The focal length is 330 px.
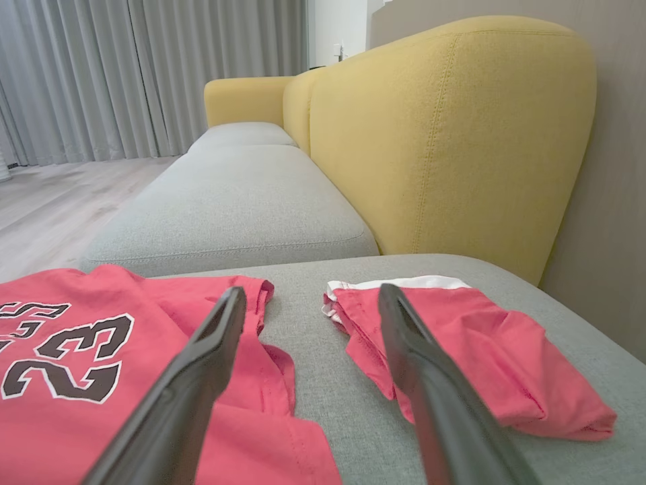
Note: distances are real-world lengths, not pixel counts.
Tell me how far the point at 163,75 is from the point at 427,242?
339.3 cm

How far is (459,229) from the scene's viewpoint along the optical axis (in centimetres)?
57.9

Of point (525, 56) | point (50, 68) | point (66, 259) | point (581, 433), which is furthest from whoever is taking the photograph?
point (50, 68)

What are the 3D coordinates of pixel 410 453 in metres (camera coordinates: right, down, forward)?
(0.053, 0.128, 0.194)

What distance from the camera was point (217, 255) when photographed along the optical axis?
22.84 inches

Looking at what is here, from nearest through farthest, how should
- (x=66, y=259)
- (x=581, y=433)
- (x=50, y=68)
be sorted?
1. (x=581, y=433)
2. (x=66, y=259)
3. (x=50, y=68)

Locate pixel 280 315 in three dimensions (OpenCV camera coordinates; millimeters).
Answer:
(-42, 71, 318)

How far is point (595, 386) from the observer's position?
0.836 feet

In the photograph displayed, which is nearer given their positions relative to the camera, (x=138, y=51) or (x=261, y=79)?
(x=261, y=79)

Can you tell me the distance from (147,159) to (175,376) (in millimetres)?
3647

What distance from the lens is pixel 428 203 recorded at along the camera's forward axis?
568 millimetres

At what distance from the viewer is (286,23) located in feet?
10.38

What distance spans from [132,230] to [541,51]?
2.365ft

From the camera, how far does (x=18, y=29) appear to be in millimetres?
2735

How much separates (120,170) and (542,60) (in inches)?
122.77

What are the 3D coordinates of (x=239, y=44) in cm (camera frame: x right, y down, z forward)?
(-76.7, -182.4, 315.0)

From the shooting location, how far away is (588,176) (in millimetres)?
584

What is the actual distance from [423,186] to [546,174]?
19.9cm

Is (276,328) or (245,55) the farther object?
(245,55)

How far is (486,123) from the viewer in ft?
1.68

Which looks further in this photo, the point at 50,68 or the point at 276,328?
the point at 50,68

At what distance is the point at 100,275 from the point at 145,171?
280.8 centimetres

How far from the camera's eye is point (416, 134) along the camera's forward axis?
55.2cm
